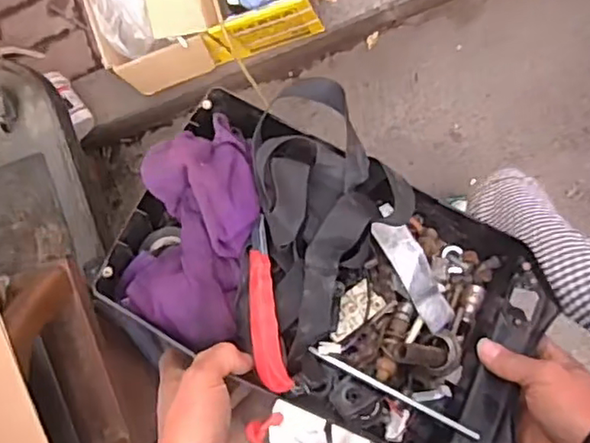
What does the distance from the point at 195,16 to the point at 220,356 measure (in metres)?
0.811

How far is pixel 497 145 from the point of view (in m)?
1.284

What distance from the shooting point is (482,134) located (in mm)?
1295

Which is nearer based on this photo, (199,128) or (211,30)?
(199,128)

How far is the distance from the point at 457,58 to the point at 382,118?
210 millimetres

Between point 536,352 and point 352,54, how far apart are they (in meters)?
0.986

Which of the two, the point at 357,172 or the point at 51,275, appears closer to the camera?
the point at 357,172

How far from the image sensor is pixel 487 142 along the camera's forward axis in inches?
50.90

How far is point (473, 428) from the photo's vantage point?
49.8cm

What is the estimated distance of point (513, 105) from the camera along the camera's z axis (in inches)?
50.73

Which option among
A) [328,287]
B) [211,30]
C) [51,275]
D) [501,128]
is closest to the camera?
[328,287]

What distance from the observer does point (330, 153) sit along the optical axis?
488mm

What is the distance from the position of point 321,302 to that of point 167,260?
5.70 inches

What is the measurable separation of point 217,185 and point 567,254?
307 mm

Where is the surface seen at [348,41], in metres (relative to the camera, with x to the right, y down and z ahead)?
(0.120, -0.401, 1.358)

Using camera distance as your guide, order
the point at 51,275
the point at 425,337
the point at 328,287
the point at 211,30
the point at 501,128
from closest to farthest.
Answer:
the point at 328,287
the point at 425,337
the point at 51,275
the point at 211,30
the point at 501,128

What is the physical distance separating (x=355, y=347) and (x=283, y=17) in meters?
0.749

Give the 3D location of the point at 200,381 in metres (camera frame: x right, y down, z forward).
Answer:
(-0.069, 0.116, 0.449)

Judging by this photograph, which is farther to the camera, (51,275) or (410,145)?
(410,145)

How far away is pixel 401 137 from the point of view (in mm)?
1354

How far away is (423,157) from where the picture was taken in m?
1.339

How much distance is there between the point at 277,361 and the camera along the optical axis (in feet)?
1.536

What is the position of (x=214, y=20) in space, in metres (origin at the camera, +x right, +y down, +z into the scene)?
(-0.142, -0.357, 1.094)
